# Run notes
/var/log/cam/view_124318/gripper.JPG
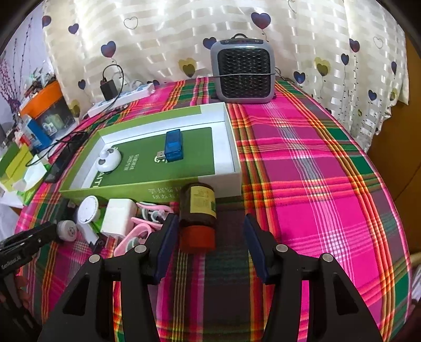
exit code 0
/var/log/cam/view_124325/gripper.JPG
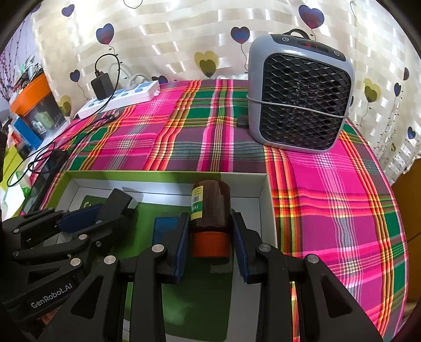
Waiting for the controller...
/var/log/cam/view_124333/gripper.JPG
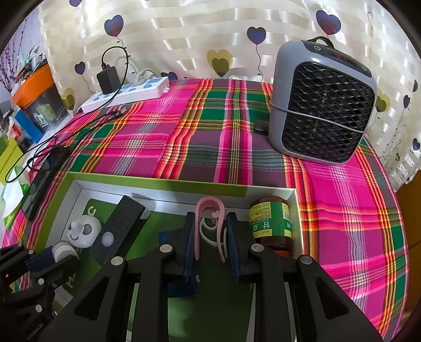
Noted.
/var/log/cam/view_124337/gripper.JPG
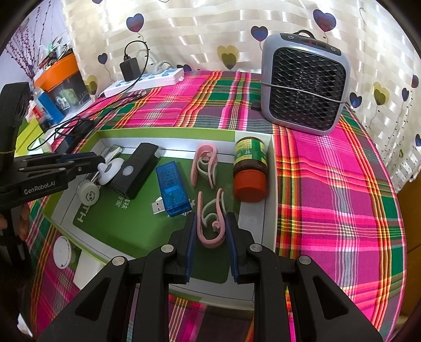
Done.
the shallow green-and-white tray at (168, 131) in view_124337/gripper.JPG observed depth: 17 centimetres.
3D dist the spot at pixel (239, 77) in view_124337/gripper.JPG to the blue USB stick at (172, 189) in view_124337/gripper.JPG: 34 centimetres.
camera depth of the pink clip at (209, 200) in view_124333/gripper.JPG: 12 centimetres.
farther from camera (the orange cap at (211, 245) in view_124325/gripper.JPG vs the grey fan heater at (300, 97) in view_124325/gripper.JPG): The grey fan heater.
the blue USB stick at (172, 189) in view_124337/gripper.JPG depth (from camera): 14 centimetres.
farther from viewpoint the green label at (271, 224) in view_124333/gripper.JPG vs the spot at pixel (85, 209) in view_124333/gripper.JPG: The spot at pixel (85, 209) in view_124333/gripper.JPG.
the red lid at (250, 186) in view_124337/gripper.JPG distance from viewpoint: 12 centimetres.
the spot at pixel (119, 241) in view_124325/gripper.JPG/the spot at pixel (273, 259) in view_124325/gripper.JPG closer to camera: The spot at pixel (273, 259) in view_124325/gripper.JPG.
